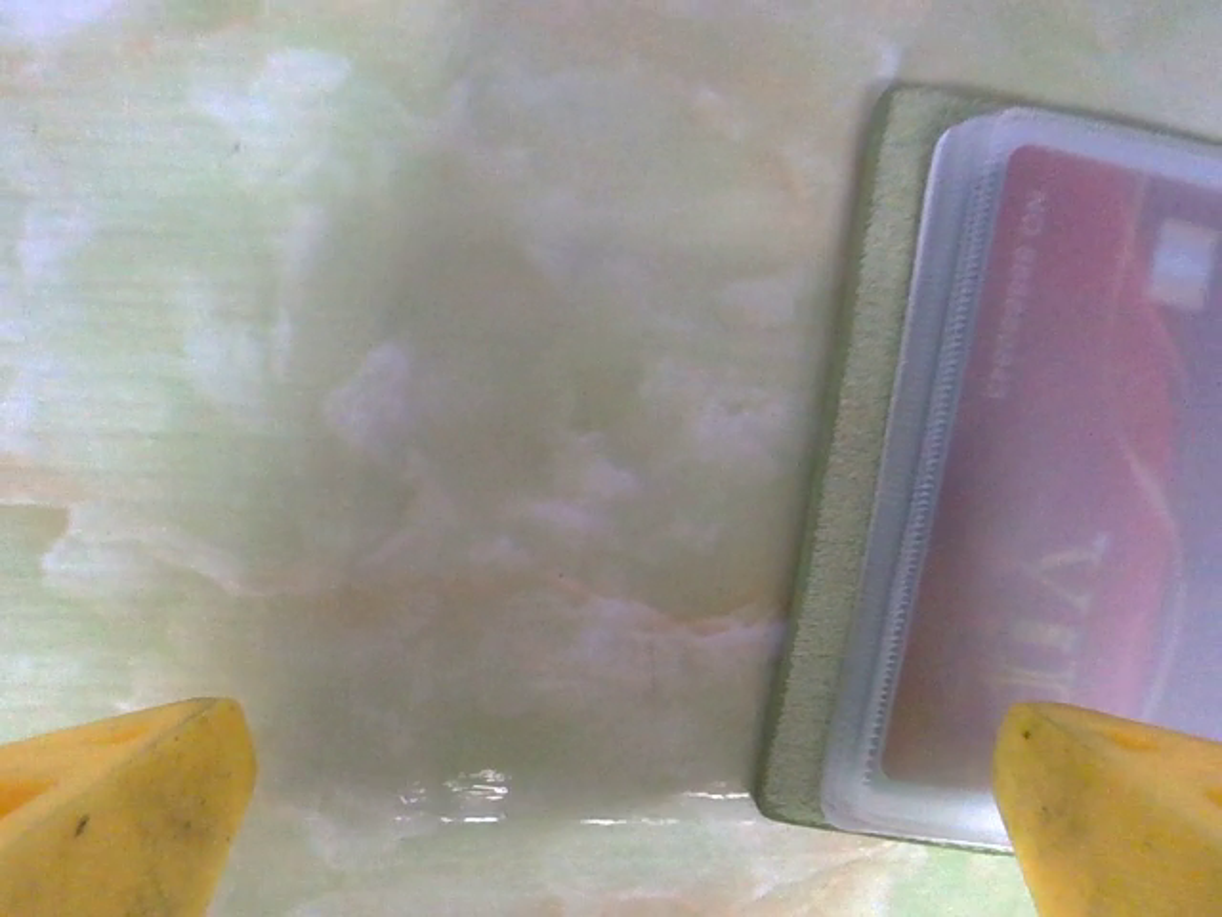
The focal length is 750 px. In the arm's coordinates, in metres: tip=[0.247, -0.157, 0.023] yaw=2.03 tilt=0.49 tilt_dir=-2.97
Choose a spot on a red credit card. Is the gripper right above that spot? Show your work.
Red credit card: at (1051, 574)
Going straight down, the gripper lands at: (608, 664)
Gap right in the image: about 0.059 m
Gap up in the image: about 0.015 m
Image right, in the arm's axes = (cos(yaw), sin(yaw)) = (cos(2.03), sin(2.03)) = (-0.443, 0.896)
Image up, in the arm's axes = (-sin(yaw), cos(yaw)) = (-0.896, -0.443)
Move = gap right * image right + gap up * image up = 0.059 * (-0.443, 0.896) + 0.015 * (-0.896, -0.443) = (-0.040, 0.046) m
Target = tip + move = (0.247, -0.157) + (-0.040, 0.046) = (0.207, -0.111) m
Length of the move = sqrt((-0.040)^2 + 0.046^2) = 0.061 m
Lined up (within 0.02 m)? 0.061 >= 0.02, so no
